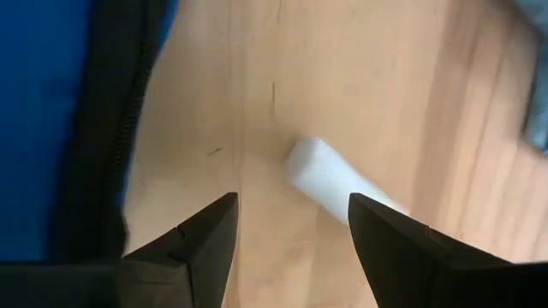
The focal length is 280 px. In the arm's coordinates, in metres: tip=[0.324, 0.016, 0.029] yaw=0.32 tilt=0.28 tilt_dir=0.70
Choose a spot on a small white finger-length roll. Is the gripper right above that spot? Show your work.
Small white finger-length roll: at (330, 181)
Spot straight below the gripper: (272, 173)
Offset right in the picture ≈ 0.028 m
Offset up in the picture ≈ -0.004 m
Picture right, in the arm's axes = (cos(yaw), sin(yaw)) = (cos(0.32), sin(0.32)) = (0.949, 0.315)
Picture up, in the arm's axes = (-sin(yaw), cos(yaw)) = (-0.315, 0.949)
Move = offset right * picture right + offset up * picture up = 0.028 * (0.949, 0.315) + (-0.004) * (-0.315, 0.949) = (0.028, 0.005) m
New position = tip + move = (0.324, 0.016) + (0.028, 0.005) = (0.352, 0.021) m
Distance to move = sqrt(0.028^2 + 0.005^2) = 0.028 m
Lined up (within 0.02 m)? 0.028 >= 0.02, so no
